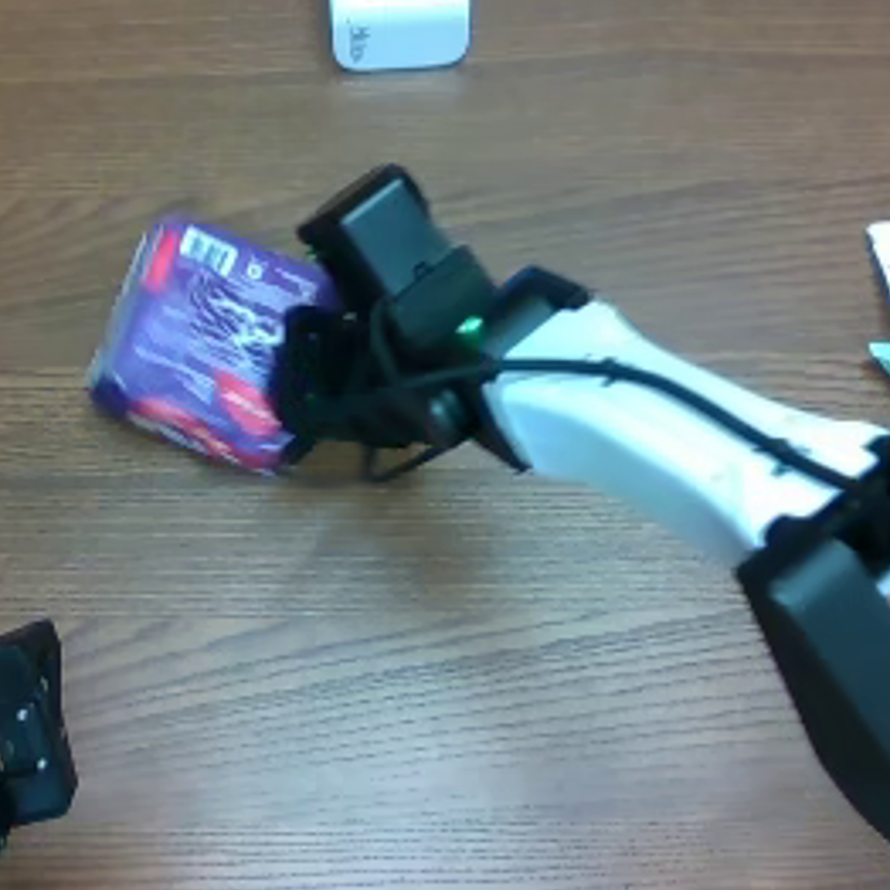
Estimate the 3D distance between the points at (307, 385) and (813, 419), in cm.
33.3
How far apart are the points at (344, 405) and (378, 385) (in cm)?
3.9
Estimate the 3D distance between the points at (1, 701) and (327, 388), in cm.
31.1
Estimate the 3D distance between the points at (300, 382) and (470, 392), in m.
0.17
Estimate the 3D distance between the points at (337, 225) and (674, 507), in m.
0.23
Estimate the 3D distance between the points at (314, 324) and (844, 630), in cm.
40.0
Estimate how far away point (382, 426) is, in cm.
81.1
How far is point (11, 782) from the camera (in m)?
0.56
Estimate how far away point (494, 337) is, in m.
0.66
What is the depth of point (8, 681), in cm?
55.4
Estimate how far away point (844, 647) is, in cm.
47.2
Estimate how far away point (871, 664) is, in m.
0.47
